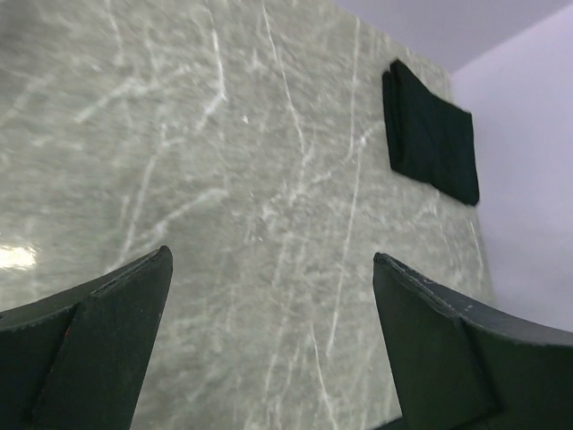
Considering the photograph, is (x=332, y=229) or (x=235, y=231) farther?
(x=332, y=229)

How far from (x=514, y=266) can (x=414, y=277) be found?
0.790 metres

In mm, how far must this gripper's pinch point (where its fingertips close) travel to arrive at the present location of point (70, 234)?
249

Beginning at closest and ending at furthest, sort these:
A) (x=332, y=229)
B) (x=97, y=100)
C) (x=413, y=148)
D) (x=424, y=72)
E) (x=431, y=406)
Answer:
(x=431, y=406)
(x=97, y=100)
(x=332, y=229)
(x=413, y=148)
(x=424, y=72)

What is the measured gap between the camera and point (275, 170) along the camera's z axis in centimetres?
47.0

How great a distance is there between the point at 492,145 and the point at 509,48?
22.0 centimetres

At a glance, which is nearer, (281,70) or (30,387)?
(30,387)

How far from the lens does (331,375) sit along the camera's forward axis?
0.446m

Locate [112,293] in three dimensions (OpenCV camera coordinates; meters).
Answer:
(-0.049, 0.022, 0.099)

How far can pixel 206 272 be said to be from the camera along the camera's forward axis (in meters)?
0.381

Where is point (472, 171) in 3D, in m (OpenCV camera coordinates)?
(0.412, -0.101, 0.766)

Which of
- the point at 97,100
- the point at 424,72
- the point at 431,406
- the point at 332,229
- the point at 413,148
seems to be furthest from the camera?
the point at 424,72

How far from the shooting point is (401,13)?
27.18 inches

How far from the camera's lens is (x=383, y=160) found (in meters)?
0.621

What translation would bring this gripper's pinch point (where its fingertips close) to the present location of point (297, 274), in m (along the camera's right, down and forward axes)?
(0.022, 0.056, 0.302)

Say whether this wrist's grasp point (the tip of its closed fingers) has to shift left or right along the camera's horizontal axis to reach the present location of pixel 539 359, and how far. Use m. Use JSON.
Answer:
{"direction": "right", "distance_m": 0.044}

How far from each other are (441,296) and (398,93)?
0.643 meters

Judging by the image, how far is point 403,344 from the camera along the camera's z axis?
11.1 cm

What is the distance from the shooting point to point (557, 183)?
69.8cm

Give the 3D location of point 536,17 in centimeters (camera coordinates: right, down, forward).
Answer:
(52.8, -42.0, 72.9)

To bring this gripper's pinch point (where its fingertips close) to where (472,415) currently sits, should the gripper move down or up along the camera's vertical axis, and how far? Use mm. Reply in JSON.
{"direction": "down", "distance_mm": 24}

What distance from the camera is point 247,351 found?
387 mm

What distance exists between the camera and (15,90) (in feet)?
1.028

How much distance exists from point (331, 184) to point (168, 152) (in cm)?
24.5

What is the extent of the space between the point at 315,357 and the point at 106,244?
0.278m

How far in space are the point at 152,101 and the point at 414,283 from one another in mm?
371

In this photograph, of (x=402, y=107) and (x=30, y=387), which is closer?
(x=30, y=387)
